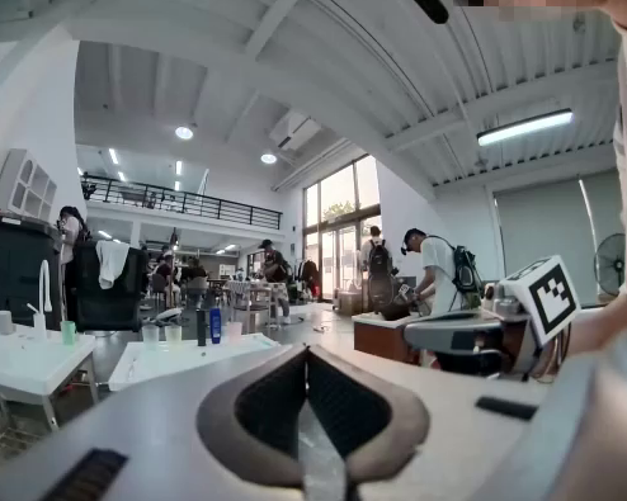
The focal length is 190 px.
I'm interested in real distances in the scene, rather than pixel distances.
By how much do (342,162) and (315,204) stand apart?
5.595 feet

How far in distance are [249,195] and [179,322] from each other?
5491mm

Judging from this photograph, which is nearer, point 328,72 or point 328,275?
point 328,72

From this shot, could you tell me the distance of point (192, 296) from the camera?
13.233ft

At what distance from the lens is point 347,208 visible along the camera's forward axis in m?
5.657

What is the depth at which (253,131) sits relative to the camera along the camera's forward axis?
224.86 inches

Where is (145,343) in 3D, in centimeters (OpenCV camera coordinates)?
(-73.3, 40.8, 62.7)

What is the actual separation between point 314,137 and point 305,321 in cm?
581.7

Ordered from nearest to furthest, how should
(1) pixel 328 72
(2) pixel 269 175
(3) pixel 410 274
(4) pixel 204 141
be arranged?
1. (1) pixel 328 72
2. (3) pixel 410 274
3. (4) pixel 204 141
4. (2) pixel 269 175

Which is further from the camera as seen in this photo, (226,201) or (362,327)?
(226,201)

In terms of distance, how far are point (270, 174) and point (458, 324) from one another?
8.281 metres

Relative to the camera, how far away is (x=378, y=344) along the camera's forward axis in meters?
1.417

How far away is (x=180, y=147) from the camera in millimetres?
5194

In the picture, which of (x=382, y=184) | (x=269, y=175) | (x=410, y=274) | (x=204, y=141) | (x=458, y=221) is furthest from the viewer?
(x=269, y=175)

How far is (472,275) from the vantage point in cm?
108.5

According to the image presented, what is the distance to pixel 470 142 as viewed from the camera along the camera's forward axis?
2091mm

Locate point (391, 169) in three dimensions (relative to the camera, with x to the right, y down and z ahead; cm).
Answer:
(115.9, -120.4, 261.8)

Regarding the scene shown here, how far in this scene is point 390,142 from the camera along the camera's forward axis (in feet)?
7.348

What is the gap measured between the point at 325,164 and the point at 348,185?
1143 mm

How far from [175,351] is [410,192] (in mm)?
4614

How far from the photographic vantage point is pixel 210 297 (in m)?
4.639

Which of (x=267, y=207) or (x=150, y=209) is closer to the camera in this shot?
(x=150, y=209)

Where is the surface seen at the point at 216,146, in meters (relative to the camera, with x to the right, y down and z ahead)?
(-3.465, -3.750, 5.953)
